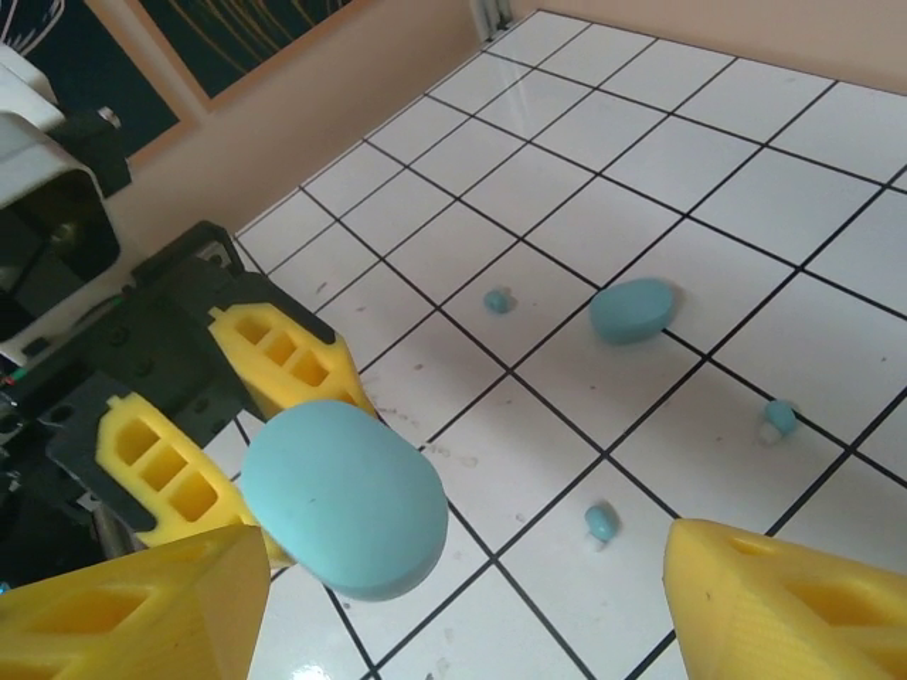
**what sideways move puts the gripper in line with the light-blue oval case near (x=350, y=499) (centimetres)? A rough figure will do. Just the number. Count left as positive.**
3

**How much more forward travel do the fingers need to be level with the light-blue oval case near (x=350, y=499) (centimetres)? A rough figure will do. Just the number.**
4

